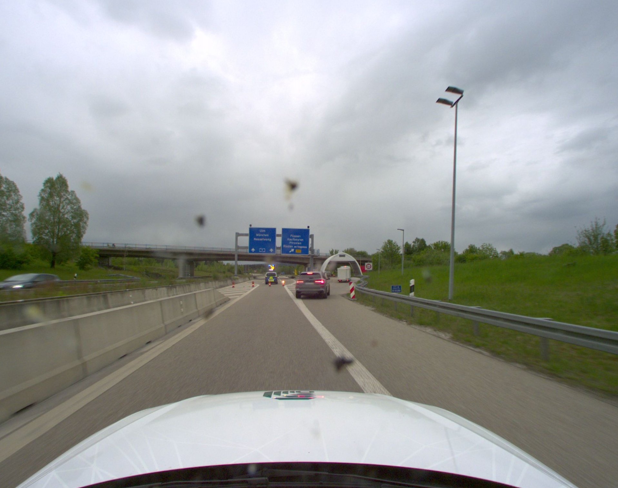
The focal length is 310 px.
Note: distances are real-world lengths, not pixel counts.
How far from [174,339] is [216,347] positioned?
1.48m

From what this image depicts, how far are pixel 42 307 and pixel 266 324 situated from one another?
6554 millimetres

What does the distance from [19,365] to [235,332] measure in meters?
5.10

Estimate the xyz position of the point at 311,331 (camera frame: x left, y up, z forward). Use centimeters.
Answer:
(-3, -230, 819)

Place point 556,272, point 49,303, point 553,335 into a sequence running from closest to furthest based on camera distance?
1. point 553,335
2. point 49,303
3. point 556,272

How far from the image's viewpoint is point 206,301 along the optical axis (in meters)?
12.8

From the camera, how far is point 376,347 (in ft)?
21.1

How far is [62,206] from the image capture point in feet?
147

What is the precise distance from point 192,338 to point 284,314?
4.97m

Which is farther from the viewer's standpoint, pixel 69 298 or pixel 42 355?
pixel 69 298

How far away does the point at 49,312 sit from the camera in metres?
8.63

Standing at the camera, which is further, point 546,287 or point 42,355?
point 546,287

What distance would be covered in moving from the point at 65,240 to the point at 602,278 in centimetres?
5728

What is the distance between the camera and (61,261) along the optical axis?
53.9 metres

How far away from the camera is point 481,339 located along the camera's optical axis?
7344mm

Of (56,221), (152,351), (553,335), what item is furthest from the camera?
(56,221)

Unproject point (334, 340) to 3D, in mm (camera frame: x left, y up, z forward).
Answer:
(-567, -2180, 7011)

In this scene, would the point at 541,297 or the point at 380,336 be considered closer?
the point at 380,336

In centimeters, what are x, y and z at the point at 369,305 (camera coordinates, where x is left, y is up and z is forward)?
(-287, -298, 1526)

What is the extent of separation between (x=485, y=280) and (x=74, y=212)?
181ft

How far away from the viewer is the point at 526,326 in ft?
19.3

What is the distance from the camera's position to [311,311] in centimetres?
1284

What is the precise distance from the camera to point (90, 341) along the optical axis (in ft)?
15.2
